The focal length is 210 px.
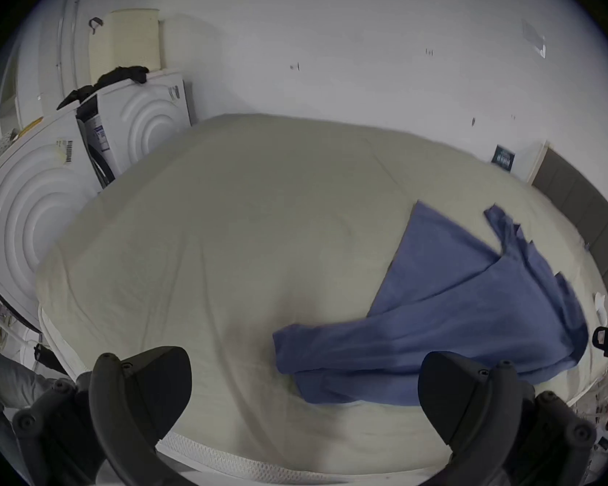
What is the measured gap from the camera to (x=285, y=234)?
0.292m

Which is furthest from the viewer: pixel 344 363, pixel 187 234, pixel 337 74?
pixel 337 74

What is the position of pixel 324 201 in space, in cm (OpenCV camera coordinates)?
(3.6, -7.1, 35.0)

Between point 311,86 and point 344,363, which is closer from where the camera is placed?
point 344,363

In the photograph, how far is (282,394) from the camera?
0.152m

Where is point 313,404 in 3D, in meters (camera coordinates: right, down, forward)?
(0.008, 0.144, 0.147)

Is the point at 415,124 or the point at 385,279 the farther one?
the point at 415,124

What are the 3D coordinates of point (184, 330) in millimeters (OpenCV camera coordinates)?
(-131, 94, 189)

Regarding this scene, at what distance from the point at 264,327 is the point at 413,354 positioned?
159 millimetres

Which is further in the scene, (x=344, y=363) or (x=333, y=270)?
(x=333, y=270)

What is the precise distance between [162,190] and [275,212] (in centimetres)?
29.4

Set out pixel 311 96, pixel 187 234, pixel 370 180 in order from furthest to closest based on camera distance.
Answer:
pixel 311 96
pixel 370 180
pixel 187 234

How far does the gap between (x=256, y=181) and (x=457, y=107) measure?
1112 millimetres

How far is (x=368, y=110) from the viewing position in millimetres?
877

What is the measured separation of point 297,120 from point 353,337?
2.881ft

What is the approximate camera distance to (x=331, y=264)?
25.7cm

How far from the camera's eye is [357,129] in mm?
732

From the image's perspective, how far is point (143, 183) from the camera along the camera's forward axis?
1.384 feet

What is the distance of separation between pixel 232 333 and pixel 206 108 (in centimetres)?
130.6

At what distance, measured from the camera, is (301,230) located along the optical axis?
299mm

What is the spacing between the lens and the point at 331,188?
14.99 inches

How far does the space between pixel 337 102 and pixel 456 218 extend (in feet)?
2.841

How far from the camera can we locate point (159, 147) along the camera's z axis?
621mm
